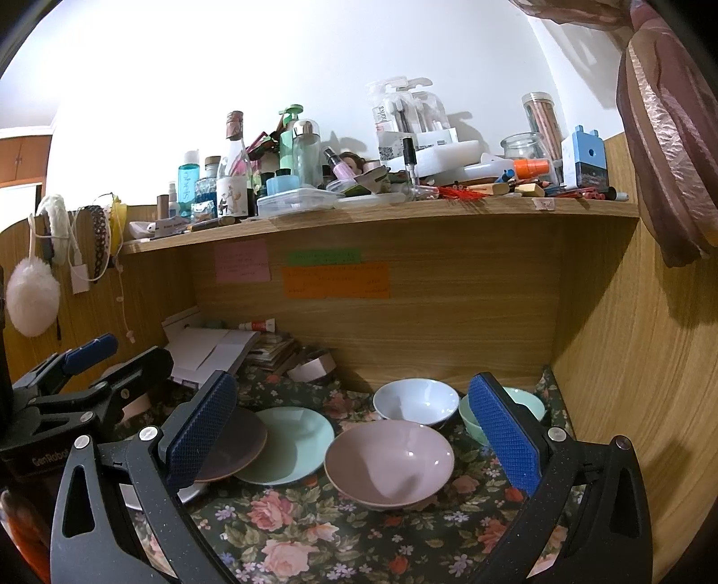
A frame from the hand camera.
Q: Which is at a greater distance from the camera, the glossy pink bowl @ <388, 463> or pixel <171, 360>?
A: glossy pink bowl @ <388, 463>
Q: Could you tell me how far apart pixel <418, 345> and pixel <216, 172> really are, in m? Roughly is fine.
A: 0.45
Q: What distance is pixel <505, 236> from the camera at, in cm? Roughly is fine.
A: 40
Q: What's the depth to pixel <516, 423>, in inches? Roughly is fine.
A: 3
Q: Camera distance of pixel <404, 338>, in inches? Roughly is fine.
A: 19
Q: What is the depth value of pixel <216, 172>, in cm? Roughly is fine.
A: 35
